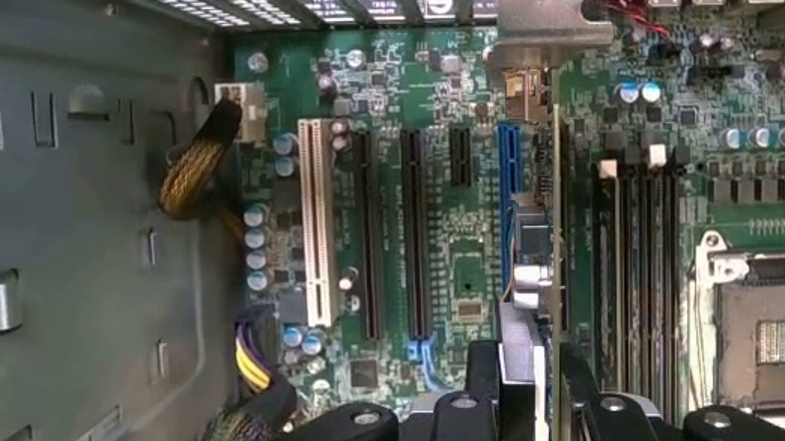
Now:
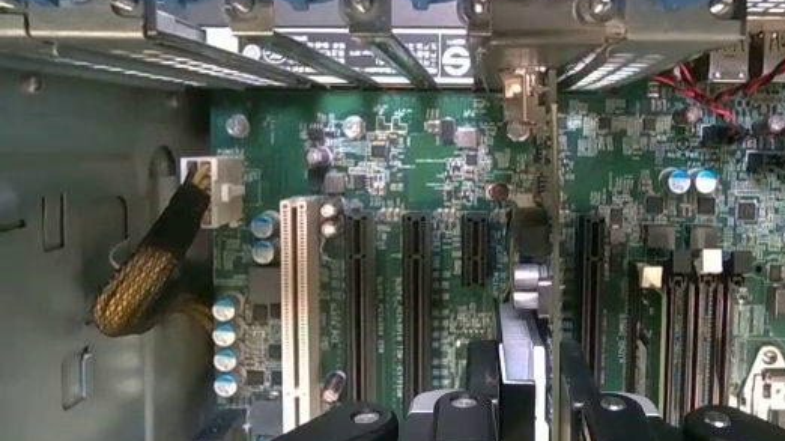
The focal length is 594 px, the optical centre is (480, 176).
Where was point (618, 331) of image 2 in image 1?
[585, 224]
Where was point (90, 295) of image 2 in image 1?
[154, 185]
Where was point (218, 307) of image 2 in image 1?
[248, 215]
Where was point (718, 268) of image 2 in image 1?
[662, 160]
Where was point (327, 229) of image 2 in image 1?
[337, 144]
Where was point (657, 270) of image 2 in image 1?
[612, 163]
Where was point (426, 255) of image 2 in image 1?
[421, 162]
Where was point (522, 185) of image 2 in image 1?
[499, 103]
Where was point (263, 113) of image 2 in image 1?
[279, 51]
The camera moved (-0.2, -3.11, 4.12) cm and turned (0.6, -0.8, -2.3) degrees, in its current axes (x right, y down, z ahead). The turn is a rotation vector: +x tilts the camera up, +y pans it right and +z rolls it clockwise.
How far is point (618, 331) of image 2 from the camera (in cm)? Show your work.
Same point in image 1: (585, 224)
Lens distortion: small
With the camera's turn undone = (585, 224) rotated by (-0.6, 0.8, 2.3) degrees = (592, 235)
Shift in y = 235 - 331 = -96 px
Pixels from centre = 235 - 176 = 59 px
Depth = (focal length × move down - pixels from centre × move ahead) / shift = (594 × (-3.11) - 59 × 4.12) / (-96) = (-1847.34 - 243.08) / (-96) = -2090.42 / (-96) = 21.8 cm
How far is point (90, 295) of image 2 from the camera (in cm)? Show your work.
Same point in image 1: (154, 185)
Lens distortion: small
With the camera's turn undone = (154, 185) rotated by (-0.6, 0.8, 2.3) degrees = (164, 178)
Shift in y = 178 - 295 = -117 px
Pixels from centre = 178 - 176 = 2 px
Depth = (focal length × move down - pixels from centre × move ahead) / shift = (594 × (-3.11) - 2 × 4.12) / (-117) = (-1847.34 - 8.24) / (-117) = -1855.58 / (-117) = 15.9 cm
